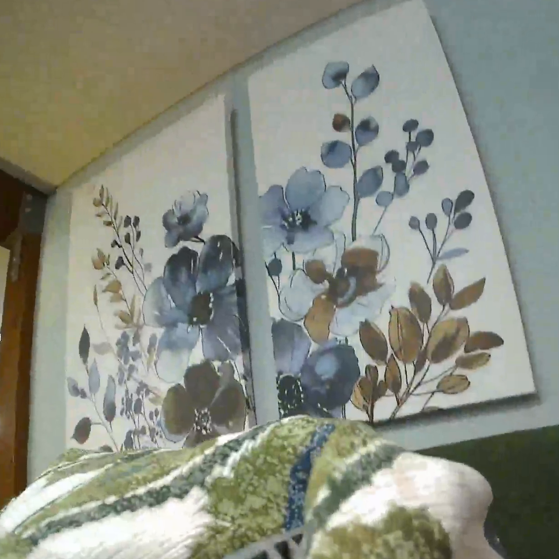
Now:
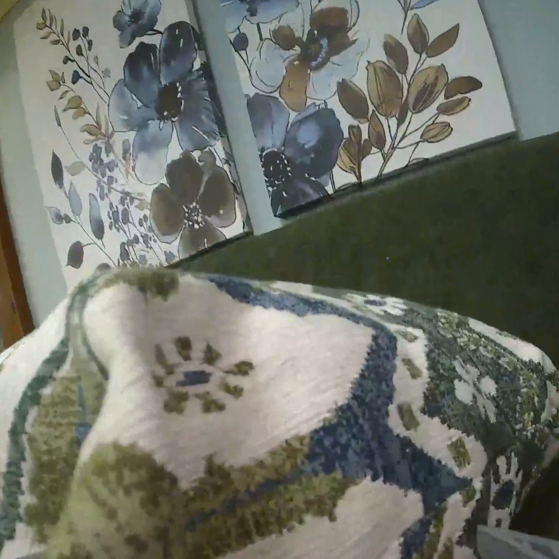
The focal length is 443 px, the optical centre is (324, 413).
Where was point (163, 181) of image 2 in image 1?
[180, 382]
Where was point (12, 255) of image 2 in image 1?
[24, 410]
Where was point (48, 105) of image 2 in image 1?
[89, 282]
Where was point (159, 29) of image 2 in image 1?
[203, 238]
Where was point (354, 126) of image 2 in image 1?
[372, 366]
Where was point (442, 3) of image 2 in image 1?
[471, 256]
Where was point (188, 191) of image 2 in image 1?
[202, 397]
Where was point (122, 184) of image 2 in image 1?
[141, 375]
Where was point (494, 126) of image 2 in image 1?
[513, 385]
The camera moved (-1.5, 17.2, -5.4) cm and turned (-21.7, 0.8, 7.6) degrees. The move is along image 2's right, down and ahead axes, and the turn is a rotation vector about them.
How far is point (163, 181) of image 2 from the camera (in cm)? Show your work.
Match in image 1: (180, 382)
Lens distortion: too large to triangulate
Depth ≈ 124.4 cm
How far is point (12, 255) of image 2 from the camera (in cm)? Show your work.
Match in image 1: (24, 410)
Lens distortion: too large to triangulate
Depth ≈ 167.0 cm
